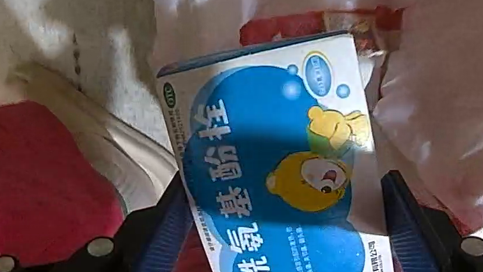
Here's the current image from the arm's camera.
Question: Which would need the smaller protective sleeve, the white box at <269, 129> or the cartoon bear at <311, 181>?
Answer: the cartoon bear

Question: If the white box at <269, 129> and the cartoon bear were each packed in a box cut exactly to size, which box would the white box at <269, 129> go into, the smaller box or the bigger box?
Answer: the bigger box

